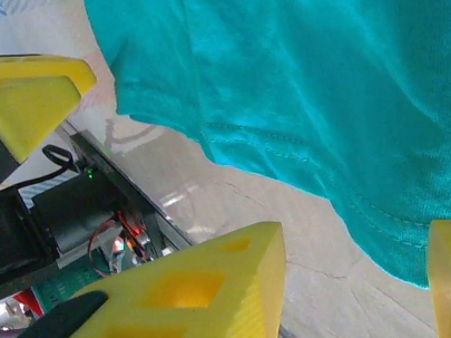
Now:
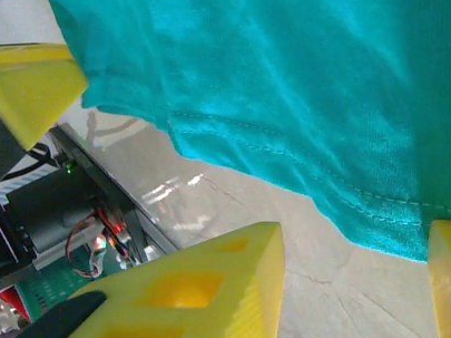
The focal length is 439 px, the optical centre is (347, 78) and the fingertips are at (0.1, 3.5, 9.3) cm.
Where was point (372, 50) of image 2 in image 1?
[383, 73]
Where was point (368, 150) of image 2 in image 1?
[374, 160]
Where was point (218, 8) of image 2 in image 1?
[251, 34]
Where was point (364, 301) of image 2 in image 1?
[376, 294]
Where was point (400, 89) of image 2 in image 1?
[406, 107]
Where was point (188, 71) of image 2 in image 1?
[223, 88]
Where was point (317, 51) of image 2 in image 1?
[336, 74]
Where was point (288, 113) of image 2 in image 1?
[311, 126]
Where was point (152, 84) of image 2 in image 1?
[182, 96]
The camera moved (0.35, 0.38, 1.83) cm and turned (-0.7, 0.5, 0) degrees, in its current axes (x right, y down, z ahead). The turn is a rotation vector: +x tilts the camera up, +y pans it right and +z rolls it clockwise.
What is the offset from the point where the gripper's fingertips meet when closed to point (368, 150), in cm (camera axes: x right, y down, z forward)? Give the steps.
In image 1: (374, 160)
Lens distortion: small
Corrected for the turn = (374, 160) rotated by (0.7, -0.5, 0) degrees = (370, 154)
Shift in y = 154 − 150 = 4 px, too small to triangulate
Depth by eye ≈ 10.2 cm
Right of the camera = (x − centre x) × depth ÷ focal length = (368 − 347) × 10.2 ÷ 439 = 0.5 cm
Down from the camera = (y − centre y) × depth ÷ focal length = (150 − 78) × 10.2 ÷ 439 = 1.7 cm
Offset = (right, down, depth) − fingertips = (0.5, 1.7, 10.2) − (0.1, 3.5, 9.3) = (0.4, -1.8, 0.9) cm
If I closed now, would that point be between the fingertips? no
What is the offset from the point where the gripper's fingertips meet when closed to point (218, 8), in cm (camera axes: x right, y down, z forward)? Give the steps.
In image 1: (251, 34)
Lens distortion: small
Corrected for the turn = (251, 34) rotated by (0.7, -0.5, 0) degrees = (247, 28)
Shift in x = 247 − 218 = 29 px
Pixels from centre = 247 − 347 = -100 px
Depth = (focal length × move right − pixels from centre × move ahead) ÷ shift = (439 × 0.35 − (-100) × 1.83) ÷ 29 = (153.65 − (-183)) ÷ 29 = 336.65 ÷ 29 = 11.6 cm
Right of the camera = (x − centre x) × depth ÷ focal length = (218 − 347) × 11.6 ÷ 439 = -3.4 cm
Down from the camera = (y − centre y) × depth ÷ focal length = (8 − 78) × 11.6 ÷ 439 = -1.8 cm
Offset = (right, down, depth) − fingertips = (-3.4, -1.8, 11.6) − (0.1, 3.5, 9.3) = (-3.5, -5.3, 2.3) cm
If I closed now, would that point be between the fingertips? no
